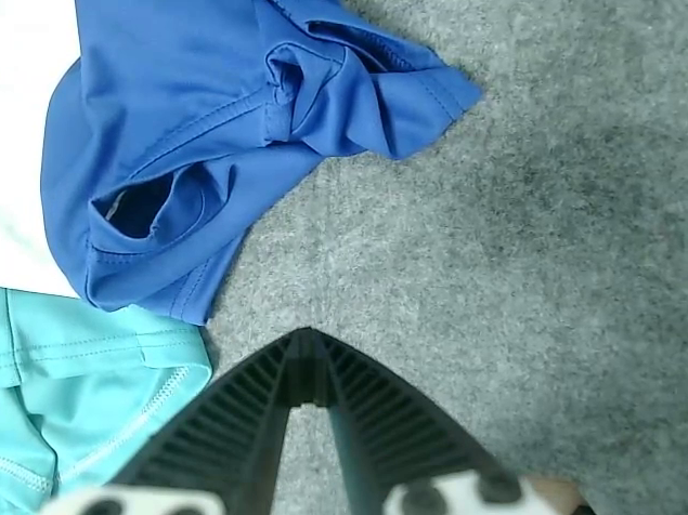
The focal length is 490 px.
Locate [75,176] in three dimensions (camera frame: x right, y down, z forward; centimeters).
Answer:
(-12.4, -3.7, 22.6)

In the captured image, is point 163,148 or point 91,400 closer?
point 163,148

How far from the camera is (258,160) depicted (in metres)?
0.232

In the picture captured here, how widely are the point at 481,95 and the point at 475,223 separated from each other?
0.059 m

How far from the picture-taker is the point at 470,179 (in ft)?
0.747

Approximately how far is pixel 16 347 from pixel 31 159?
0.096 meters

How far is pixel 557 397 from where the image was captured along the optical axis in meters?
0.221

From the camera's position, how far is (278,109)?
0.205 m

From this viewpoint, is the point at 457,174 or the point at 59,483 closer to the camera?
the point at 457,174

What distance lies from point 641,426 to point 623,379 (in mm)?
22

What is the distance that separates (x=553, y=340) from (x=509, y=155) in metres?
0.086

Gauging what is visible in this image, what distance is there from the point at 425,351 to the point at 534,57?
0.468ft

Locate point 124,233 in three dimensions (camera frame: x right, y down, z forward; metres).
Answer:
(-0.093, -0.010, 0.206)

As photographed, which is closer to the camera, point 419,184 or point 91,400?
point 419,184

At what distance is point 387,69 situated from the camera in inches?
8.51

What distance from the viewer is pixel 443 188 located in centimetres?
23.0

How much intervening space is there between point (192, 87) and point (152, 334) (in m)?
0.125

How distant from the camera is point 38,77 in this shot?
0.249 meters

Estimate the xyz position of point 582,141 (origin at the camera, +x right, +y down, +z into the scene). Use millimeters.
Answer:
(106, -52, 219)

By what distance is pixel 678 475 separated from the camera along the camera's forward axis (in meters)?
0.213

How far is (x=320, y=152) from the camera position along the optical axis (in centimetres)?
23.0
